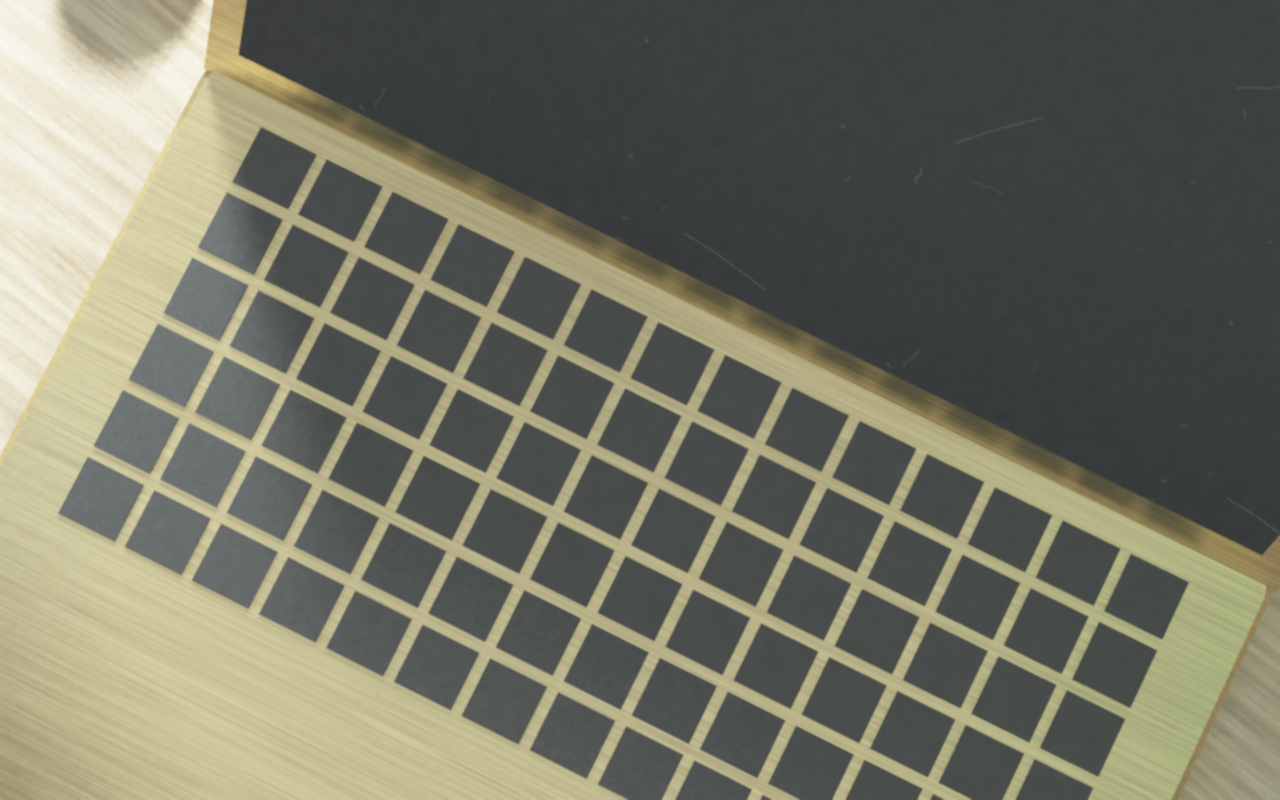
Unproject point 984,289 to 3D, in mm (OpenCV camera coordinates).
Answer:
(81, -26, 521)

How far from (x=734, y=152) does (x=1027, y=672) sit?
0.15 m

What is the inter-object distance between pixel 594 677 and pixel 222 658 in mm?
93

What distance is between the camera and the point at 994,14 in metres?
0.47

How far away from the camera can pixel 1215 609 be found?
1.818 ft

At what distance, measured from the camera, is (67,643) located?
55.2 centimetres

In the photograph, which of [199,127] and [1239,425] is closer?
[1239,425]

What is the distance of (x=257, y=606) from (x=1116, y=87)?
246mm

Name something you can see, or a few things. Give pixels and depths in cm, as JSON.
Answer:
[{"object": "laptop", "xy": [664, 410], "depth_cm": 55.8}]

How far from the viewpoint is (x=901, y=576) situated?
0.55 m

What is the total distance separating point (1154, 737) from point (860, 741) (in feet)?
0.24

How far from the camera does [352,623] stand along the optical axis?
21.73 inches

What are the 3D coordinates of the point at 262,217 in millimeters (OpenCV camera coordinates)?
(-97, -47, 563)

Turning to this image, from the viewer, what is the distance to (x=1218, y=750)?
1.844 feet

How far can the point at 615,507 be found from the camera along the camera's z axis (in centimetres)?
55.5

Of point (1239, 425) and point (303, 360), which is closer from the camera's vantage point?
point (1239, 425)

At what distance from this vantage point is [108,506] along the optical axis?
55.5 centimetres

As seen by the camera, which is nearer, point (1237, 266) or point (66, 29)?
point (1237, 266)
